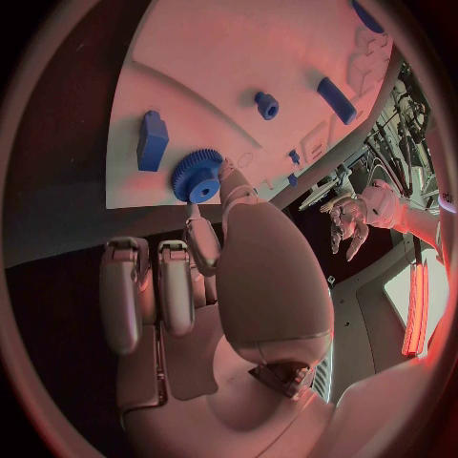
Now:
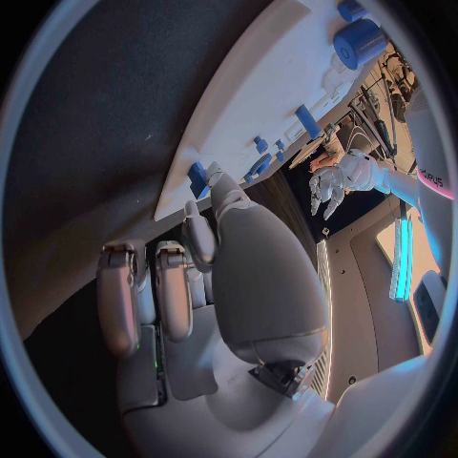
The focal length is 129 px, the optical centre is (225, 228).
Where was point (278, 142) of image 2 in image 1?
[292, 153]
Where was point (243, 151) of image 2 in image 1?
[240, 116]
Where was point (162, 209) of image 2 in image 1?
[116, 192]
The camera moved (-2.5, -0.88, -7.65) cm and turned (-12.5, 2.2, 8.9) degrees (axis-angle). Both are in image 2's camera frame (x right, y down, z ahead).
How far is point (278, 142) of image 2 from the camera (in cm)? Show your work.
In image 1: (292, 153)
Lens distortion: too large to triangulate
Depth ≈ 23.4 cm
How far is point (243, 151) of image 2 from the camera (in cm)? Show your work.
In image 1: (240, 116)
Lens distortion: too large to triangulate
Depth ≈ 14.0 cm
